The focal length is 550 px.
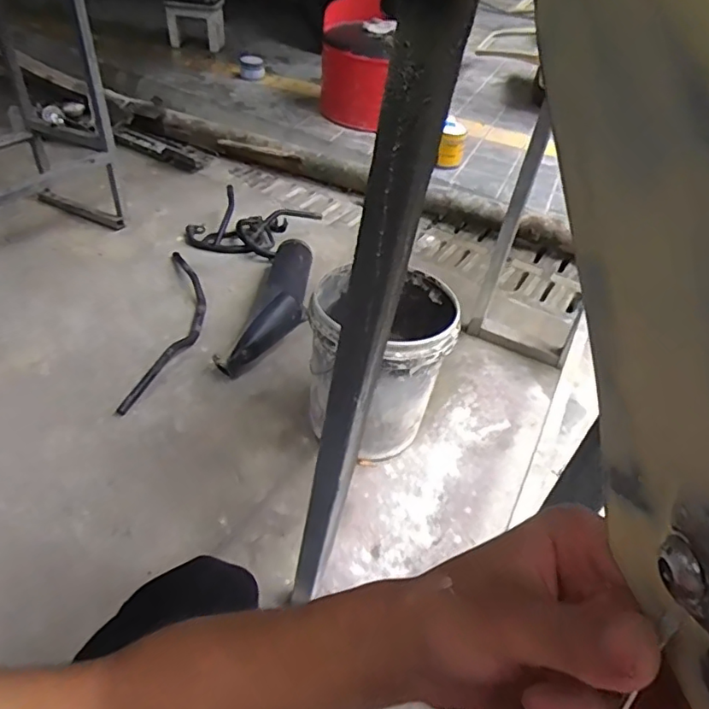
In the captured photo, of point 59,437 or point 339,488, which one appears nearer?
point 339,488

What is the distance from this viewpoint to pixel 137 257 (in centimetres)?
181.8

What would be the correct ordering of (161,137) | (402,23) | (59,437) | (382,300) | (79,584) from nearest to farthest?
(402,23) → (382,300) → (79,584) → (59,437) → (161,137)

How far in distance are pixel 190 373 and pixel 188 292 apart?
0.330m

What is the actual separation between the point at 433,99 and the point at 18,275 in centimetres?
171.3

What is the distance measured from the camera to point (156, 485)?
1.151 metres

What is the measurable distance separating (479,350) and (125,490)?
1.002m

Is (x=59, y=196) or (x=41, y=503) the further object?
(x=59, y=196)

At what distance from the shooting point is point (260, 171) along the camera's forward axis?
2297mm

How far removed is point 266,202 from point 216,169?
1.105 ft

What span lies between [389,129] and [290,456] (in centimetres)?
90.6

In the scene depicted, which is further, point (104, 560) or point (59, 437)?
point (59, 437)

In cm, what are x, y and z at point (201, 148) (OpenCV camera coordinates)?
(-67.4, -90.6, 240.8)

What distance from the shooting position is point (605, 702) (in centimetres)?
16.0

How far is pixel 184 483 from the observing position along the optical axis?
1160mm

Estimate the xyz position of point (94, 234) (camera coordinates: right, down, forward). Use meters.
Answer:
(-0.901, -0.416, 1.899)

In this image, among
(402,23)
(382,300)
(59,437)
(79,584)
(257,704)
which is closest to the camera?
(257,704)

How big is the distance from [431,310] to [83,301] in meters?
1.028

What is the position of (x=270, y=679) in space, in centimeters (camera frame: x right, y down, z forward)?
(-4.3, 16.7, 28.2)

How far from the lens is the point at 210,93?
2.625 m

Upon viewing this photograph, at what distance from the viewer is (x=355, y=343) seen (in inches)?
21.93

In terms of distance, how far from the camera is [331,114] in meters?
2.638

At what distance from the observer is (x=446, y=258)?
1.973 meters
